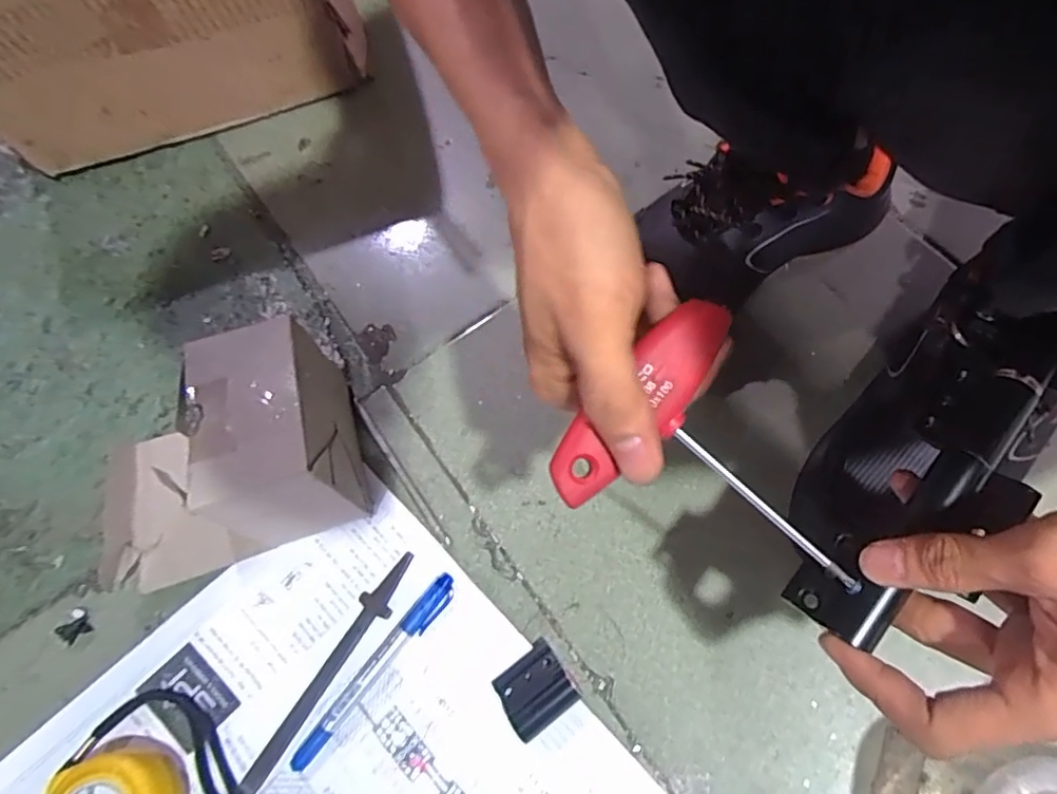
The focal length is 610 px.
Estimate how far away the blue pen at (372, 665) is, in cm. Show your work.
Opposite edges: (452, 579), (290, 765)
Physical size across the line of sight ≈ 14.8 cm
Size in the image = √((452 - 290)² + (765 - 579)²) = 247 px
Distance from the camera = focal length × physical size / size in the image = 610 × 14.8 / 247 = 36.6 cm
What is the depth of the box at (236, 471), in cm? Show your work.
Opposite edges: (105, 491), (353, 407)
Physical size across the line of sight ≈ 16.6 cm
Size in the image = √((353 - 105)² + (491 - 407)²) = 262 px
Distance from the camera = focal length × physical size / size in the image = 610 × 16.6 / 262 = 38.6 cm
